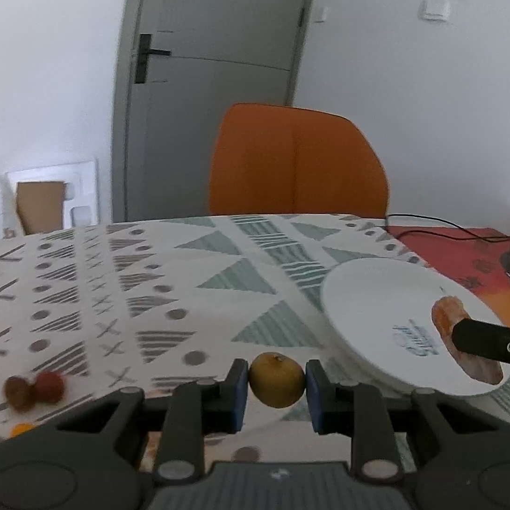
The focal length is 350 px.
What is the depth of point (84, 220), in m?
1.449
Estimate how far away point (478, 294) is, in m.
0.455
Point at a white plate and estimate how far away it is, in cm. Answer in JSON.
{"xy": [377, 303], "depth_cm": 35.7}
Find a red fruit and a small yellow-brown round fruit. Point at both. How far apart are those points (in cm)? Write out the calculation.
Red fruit: at (49, 383), depth ≈ 19.8 cm
Small yellow-brown round fruit: at (276, 377), depth ≈ 13.1 cm
Difference in the image plane ≈ 16.2 cm
Depth difference = 19.8 - 13.1 = 6.7 cm
Straight-line distance = √(difference in the image plane² + depth difference²) = √(16.2² + 6.7²) = 17.5 cm
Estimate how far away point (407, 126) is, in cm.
104.1
